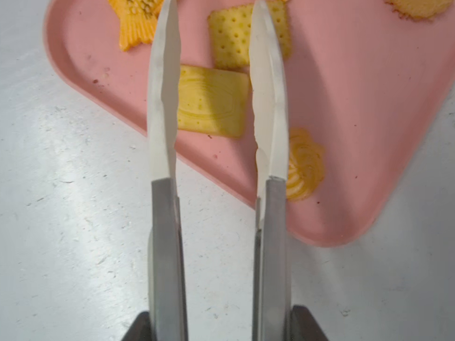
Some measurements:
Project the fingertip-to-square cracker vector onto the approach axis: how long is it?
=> 131 mm along the approach axis.
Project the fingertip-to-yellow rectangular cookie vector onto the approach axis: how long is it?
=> 111 mm along the approach axis.
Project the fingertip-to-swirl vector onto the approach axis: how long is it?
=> 99 mm along the approach axis.
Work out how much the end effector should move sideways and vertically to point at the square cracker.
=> Roughly 14 mm right and 61 mm up.
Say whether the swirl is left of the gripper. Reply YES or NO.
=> NO
